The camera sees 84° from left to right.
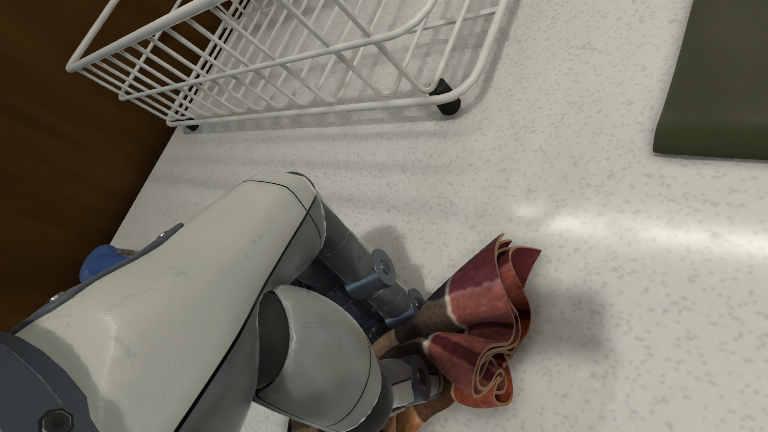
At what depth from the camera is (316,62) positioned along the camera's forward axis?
0.389 m

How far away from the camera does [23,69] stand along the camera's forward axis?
1.421 ft

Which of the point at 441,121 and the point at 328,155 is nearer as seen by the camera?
the point at 441,121

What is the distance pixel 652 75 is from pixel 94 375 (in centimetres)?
22.7

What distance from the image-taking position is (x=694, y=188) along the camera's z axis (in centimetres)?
16.3

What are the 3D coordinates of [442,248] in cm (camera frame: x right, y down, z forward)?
(3.0, 1.7, 21.8)

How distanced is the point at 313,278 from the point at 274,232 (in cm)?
7.0

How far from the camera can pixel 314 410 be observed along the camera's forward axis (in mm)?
104

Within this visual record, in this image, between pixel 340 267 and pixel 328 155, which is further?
pixel 328 155

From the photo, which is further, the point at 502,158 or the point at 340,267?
the point at 502,158

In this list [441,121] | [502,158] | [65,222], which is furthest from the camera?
[65,222]

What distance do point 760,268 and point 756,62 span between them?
8.3cm

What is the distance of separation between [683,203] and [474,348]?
0.097 m

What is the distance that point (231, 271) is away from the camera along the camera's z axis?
9.1 centimetres

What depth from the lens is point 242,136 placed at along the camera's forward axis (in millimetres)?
411

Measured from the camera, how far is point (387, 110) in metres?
0.296

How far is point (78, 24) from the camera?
46.3 cm

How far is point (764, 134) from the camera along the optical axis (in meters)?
0.150

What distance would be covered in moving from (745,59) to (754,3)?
0.029 metres

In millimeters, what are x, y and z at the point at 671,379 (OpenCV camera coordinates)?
(95, 54, 142)

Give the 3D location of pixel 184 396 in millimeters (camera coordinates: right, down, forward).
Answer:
(-33, 30, 70)

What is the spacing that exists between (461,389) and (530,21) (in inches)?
8.25

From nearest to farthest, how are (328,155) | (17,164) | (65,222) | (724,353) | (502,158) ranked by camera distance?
(724,353), (502,158), (328,155), (17,164), (65,222)
